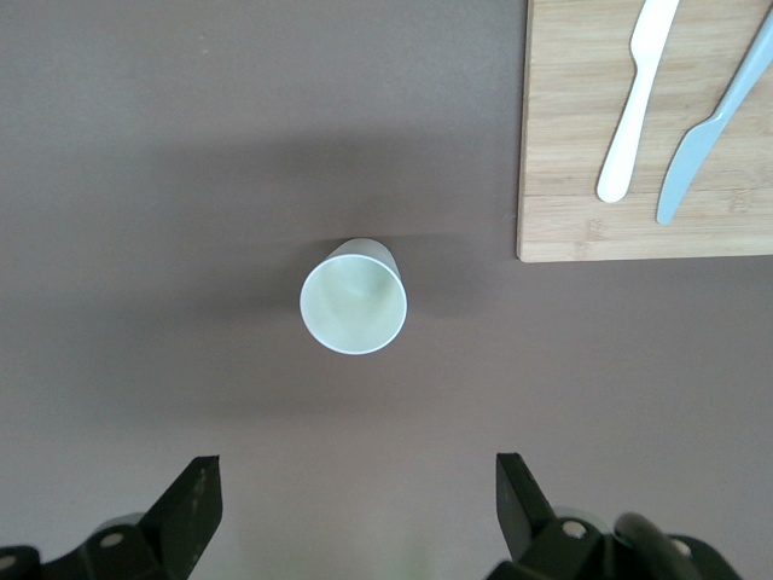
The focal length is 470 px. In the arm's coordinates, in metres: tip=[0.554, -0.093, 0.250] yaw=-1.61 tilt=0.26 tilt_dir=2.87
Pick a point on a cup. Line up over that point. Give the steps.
Cup: pixel (353, 295)
Spot straight below the gripper: (390, 254)
Offset right in the picture ≈ -0.033 m
Offset up in the picture ≈ -0.034 m
Picture right, in the arm's axes = (cos(yaw), sin(yaw)) = (cos(-1.61), sin(-1.61)) = (-0.039, -0.999)
Picture up, in the arm's axes = (-sin(yaw), cos(yaw)) = (0.999, -0.039)
Move = offset right · picture right + offset up · picture up = -0.033 · (-0.039, -0.999) + (-0.034) · (0.999, -0.039) = (-0.033, 0.034) m
Goal = tip + move = (0.554, -0.093) + (-0.033, 0.034) = (0.521, -0.059) m
Length of the move = √((-0.033)² + 0.034²) = 0.047 m
Lined up already (within 0.02 m)? 0.047 ≥ 0.02, so no
